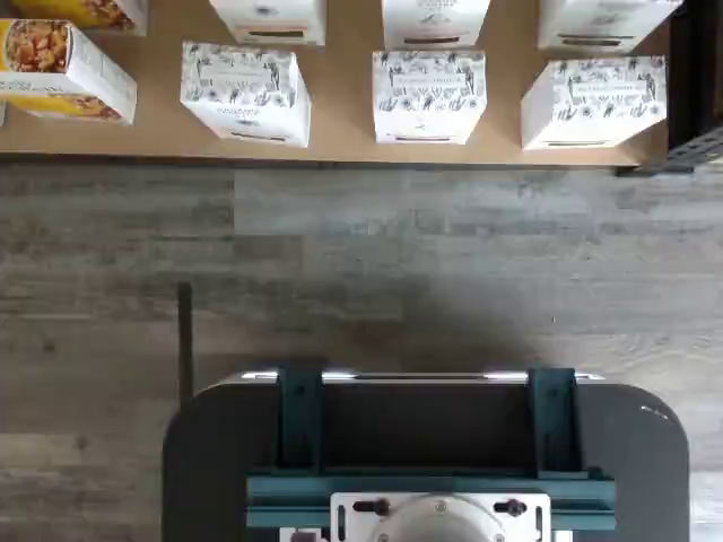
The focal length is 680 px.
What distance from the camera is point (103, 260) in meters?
1.002

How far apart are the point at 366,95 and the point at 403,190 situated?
147mm

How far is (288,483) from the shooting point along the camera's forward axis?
593 millimetres

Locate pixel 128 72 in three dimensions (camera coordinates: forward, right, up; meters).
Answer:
(0.932, -0.330, 0.286)

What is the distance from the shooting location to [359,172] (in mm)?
992

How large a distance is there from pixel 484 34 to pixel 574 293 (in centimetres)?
37.9

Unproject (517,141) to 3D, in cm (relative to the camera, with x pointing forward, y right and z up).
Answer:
(91.2, 19.6, 18.9)

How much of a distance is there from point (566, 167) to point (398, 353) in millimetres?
362

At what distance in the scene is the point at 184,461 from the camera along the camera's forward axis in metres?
0.655

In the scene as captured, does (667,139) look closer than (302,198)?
Yes

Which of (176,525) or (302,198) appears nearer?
(176,525)

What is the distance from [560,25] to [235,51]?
0.389m

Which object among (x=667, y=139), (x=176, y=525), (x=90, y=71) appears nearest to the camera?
(x=176, y=525)

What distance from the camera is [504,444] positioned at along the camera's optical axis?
62.0 centimetres

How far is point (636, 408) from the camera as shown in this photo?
62.5 cm

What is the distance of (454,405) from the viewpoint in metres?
0.623

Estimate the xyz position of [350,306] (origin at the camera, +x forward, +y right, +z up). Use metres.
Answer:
(0.991, -0.030, -0.034)

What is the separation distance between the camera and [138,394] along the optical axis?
0.999 m

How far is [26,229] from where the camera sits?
1005 mm

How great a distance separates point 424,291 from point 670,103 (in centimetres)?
41.1

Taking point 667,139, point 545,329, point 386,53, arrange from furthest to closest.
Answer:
point 545,329, point 667,139, point 386,53

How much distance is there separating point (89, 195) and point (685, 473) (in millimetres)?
849
